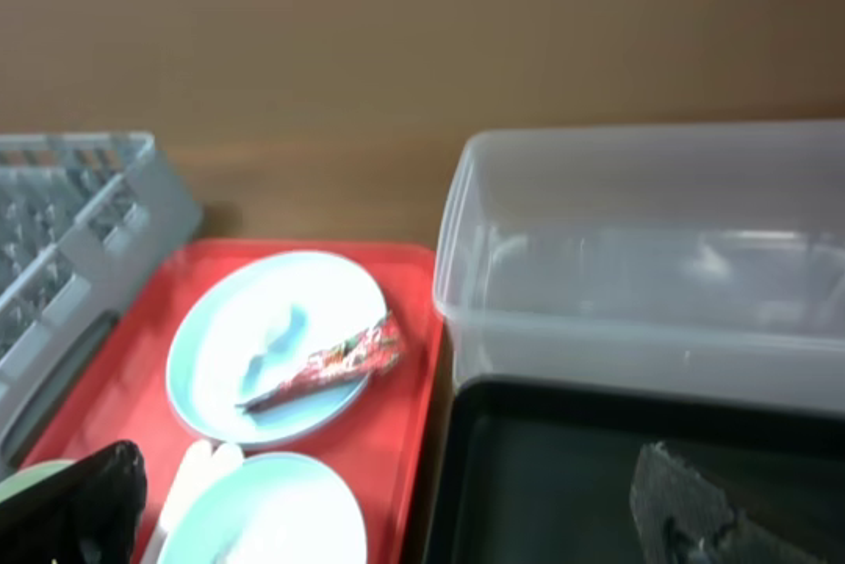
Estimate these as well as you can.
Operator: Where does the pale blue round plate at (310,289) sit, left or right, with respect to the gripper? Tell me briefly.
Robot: Going by the photo, left.
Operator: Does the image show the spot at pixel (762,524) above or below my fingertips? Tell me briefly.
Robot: The spot at pixel (762,524) appears below the fingertips in the image.
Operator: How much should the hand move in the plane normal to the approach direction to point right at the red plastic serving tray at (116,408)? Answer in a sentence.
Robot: Go 22.7 cm left and 19.8 cm down.
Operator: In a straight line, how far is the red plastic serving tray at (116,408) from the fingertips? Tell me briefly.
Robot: Estimated at 40.0 cm.
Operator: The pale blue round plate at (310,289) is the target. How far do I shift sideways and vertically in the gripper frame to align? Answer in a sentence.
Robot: The gripper should go 7.1 cm left and 12.4 cm down.
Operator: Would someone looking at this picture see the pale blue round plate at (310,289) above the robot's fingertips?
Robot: Yes.
